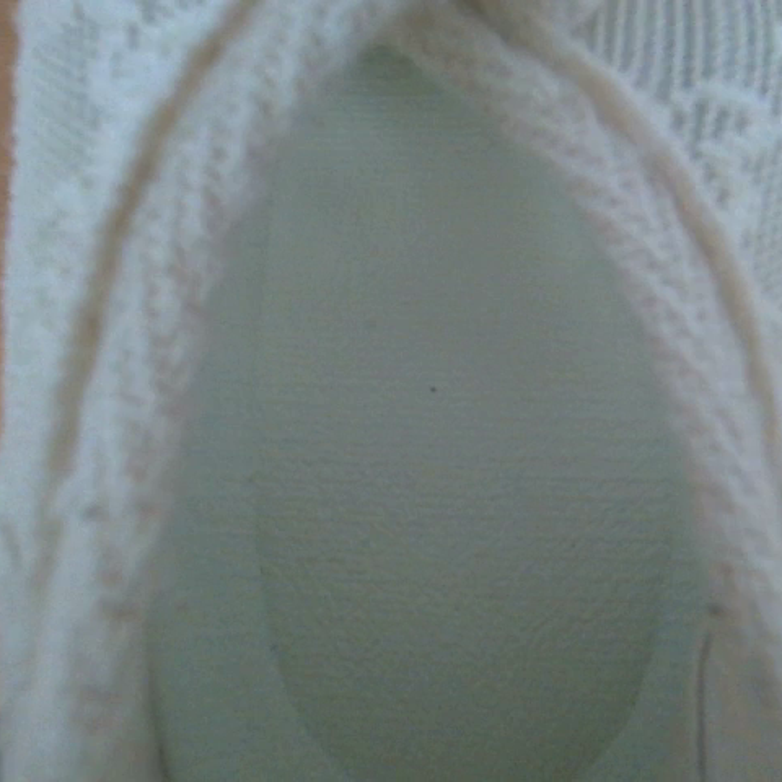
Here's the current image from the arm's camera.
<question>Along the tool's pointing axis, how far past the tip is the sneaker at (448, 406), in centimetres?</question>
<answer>1.1 cm.</answer>
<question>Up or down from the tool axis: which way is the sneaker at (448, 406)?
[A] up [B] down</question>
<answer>[A]</answer>
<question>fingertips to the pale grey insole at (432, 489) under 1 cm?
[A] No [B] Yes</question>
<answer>[A]</answer>
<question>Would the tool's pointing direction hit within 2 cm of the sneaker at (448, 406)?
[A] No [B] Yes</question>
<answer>[A]</answer>
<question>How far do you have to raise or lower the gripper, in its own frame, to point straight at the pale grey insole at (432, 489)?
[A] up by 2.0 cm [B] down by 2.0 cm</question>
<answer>[A]</answer>
